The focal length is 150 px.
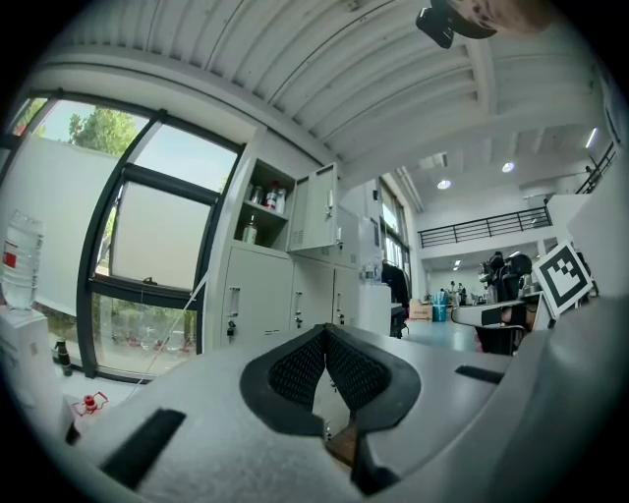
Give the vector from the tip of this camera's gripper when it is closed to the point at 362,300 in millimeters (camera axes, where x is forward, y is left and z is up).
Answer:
(941, -312, -307)

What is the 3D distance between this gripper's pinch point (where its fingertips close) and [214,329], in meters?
0.522

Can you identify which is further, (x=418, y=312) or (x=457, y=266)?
(x=457, y=266)

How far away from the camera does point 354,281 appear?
3.354 ft

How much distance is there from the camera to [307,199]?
2.268 feet

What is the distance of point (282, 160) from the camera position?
129.2 cm

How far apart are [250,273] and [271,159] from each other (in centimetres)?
116.1

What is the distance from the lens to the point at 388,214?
425.7 centimetres

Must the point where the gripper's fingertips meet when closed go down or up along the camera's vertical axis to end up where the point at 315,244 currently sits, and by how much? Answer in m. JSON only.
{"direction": "up", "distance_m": 0.084}

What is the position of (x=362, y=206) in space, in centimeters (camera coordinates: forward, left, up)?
(228.0, -69.2, 72.4)

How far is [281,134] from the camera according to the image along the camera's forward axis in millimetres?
1256

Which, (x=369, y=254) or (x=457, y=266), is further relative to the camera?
(x=457, y=266)

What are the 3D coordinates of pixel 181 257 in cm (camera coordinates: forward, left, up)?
(92.1, 108.2, -4.8)

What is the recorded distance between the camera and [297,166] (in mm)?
1418

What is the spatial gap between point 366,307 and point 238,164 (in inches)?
63.51

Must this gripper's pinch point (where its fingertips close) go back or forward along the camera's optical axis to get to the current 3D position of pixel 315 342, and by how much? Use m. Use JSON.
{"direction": "back", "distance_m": 0.018}

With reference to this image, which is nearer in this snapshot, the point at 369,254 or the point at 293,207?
the point at 293,207

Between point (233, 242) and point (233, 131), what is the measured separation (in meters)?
1.336

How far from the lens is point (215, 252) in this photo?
656 mm

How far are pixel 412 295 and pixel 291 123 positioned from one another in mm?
5914

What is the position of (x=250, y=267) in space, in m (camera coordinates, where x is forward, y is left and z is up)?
(0.544, 0.268, -0.062)

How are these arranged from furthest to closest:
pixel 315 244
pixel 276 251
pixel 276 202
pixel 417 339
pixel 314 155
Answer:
pixel 417 339
pixel 314 155
pixel 276 202
pixel 276 251
pixel 315 244

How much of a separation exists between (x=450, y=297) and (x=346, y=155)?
21.301 ft

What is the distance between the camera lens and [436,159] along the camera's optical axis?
12.158 ft

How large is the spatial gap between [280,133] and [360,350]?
176.5 centimetres

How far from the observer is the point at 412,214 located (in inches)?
214.61

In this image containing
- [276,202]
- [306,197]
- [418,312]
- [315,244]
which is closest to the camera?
[315,244]
